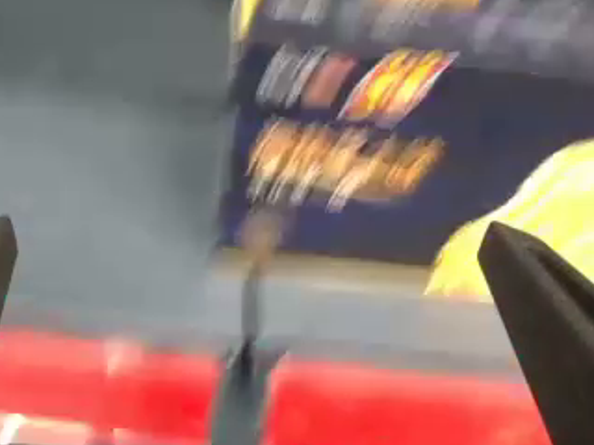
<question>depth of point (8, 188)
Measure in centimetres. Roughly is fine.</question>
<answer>About 25 cm.</answer>
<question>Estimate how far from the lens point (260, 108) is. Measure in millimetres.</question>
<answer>Roughly 194 mm.</answer>
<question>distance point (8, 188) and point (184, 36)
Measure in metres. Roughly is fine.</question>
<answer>About 0.15 m.</answer>
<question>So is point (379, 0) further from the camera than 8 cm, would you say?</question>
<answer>Yes</answer>
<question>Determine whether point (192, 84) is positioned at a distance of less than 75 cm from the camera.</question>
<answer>Yes</answer>
